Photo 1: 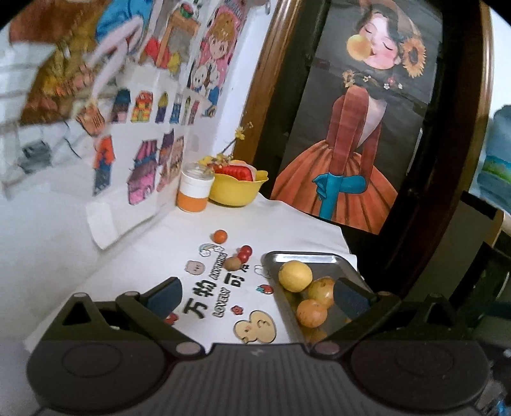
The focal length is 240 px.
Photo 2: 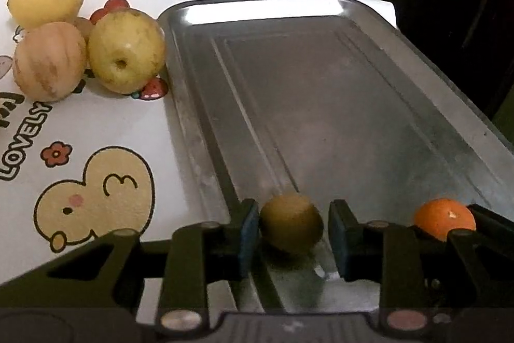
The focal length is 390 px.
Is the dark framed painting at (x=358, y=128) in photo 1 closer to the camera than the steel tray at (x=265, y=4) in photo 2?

No.

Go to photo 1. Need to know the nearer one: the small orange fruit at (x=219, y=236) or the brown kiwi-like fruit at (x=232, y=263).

The brown kiwi-like fruit.

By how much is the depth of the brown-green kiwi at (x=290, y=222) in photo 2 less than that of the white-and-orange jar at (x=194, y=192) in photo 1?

0.403 metres.

